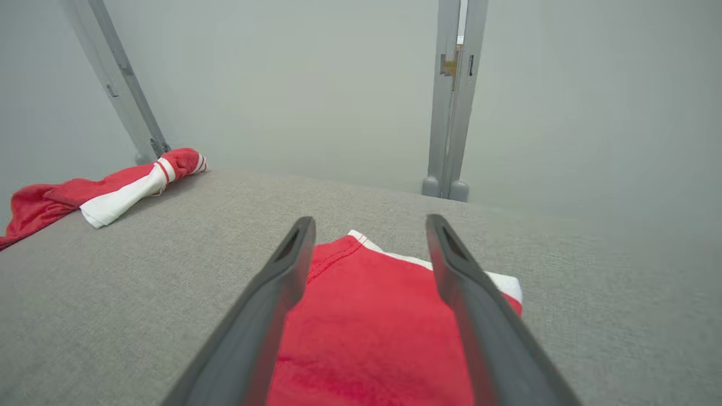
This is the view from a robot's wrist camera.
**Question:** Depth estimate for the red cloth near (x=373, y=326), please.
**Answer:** about 6.3 in

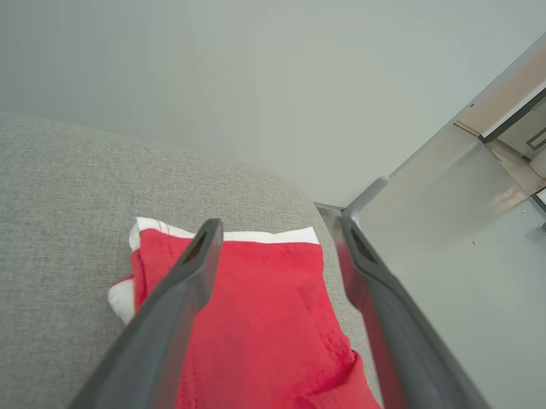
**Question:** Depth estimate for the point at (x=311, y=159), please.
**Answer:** about 28.0 in

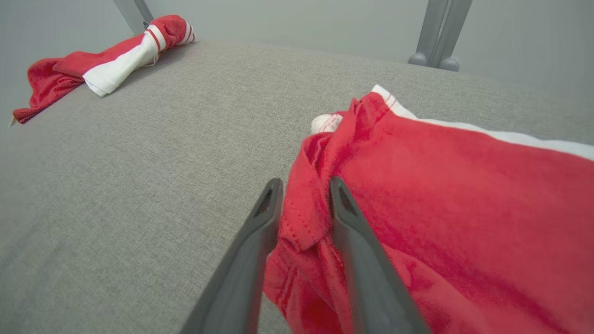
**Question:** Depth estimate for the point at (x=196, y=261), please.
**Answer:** about 6.1 in

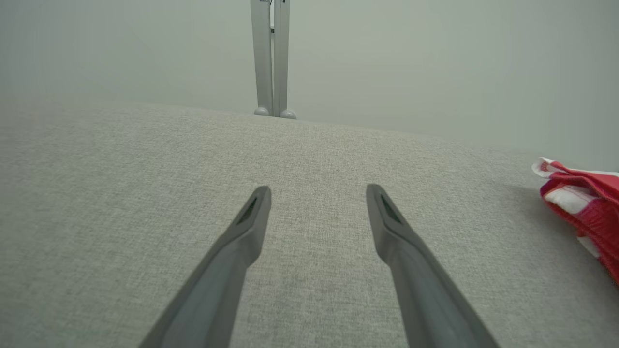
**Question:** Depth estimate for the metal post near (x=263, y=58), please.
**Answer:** about 21.4 in

